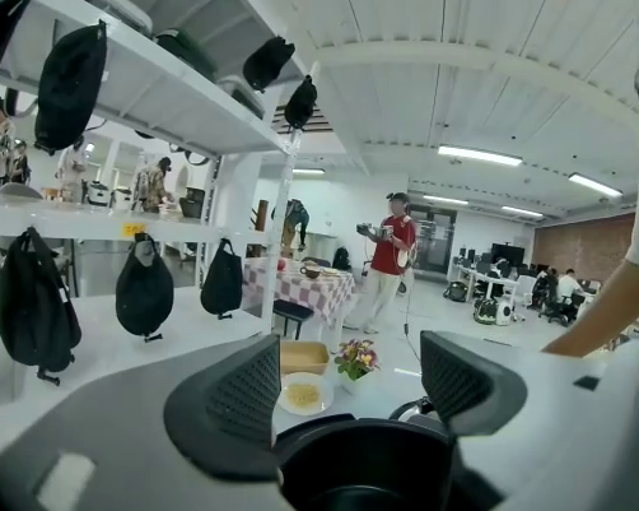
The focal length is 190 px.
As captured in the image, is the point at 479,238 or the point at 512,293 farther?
the point at 479,238

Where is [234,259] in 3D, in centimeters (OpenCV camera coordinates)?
(-27.9, 1.4, 62.3)

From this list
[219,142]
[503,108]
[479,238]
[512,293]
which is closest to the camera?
[219,142]

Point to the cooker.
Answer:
[360, 498]

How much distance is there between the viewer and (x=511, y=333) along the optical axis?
6.349 ft

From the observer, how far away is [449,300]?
3563 mm

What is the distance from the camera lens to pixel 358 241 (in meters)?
4.285

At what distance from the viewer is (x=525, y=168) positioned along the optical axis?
199.8cm

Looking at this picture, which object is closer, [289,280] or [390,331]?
[289,280]

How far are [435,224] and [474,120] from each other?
2733 millimetres

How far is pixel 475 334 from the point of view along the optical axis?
206.9 centimetres

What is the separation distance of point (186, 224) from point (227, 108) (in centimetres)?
38.5

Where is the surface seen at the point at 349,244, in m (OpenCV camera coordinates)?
(0.680, -0.261, 4.348)

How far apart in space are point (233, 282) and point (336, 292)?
810mm

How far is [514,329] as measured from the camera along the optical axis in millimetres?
2016

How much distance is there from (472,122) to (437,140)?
0.748 meters

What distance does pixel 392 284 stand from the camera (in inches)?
79.37

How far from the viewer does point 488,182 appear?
304.5cm
